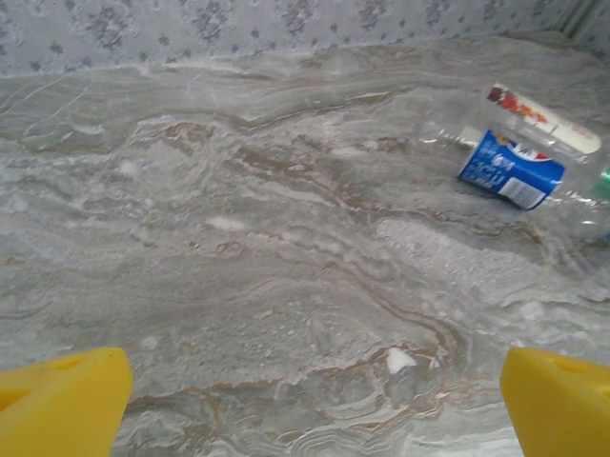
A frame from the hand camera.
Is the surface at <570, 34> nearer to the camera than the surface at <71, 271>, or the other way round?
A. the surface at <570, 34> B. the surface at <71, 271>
B
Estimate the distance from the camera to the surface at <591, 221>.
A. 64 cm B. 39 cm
B
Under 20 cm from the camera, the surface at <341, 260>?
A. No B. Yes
A
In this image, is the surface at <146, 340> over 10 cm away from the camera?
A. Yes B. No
A
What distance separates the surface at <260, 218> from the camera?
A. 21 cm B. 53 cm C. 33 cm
C
